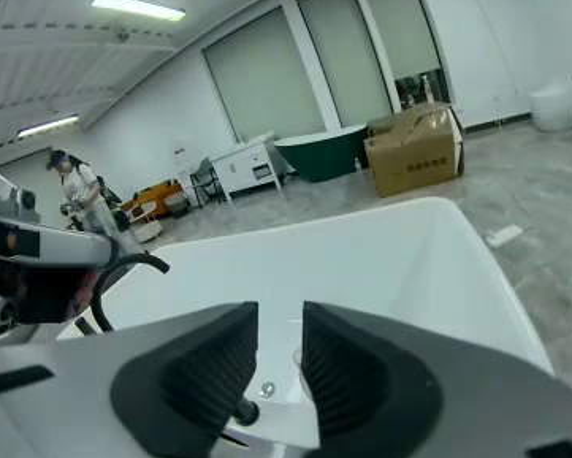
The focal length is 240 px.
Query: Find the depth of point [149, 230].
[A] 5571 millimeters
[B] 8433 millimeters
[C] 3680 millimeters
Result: C
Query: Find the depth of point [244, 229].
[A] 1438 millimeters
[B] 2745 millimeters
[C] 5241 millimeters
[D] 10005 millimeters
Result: B
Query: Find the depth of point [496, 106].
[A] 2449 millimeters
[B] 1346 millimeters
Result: A
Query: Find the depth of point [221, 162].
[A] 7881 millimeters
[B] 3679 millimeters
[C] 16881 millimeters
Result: B
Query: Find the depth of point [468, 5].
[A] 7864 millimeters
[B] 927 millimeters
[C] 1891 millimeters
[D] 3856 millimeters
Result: C
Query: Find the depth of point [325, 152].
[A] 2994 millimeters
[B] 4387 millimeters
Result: A
